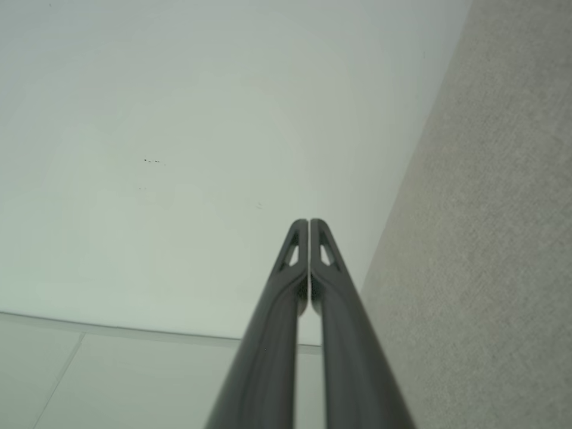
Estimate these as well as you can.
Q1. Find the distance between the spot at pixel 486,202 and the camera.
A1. Maybe 20.9 cm.

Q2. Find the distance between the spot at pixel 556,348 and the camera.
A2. Maybe 14.1 cm.

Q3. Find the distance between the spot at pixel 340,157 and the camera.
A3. Maybe 61.8 cm.

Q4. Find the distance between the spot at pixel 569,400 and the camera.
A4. Maybe 13.2 cm.

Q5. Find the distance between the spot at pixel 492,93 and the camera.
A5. Maybe 21.9 cm.

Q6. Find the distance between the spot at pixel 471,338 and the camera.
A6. Maybe 20.8 cm.

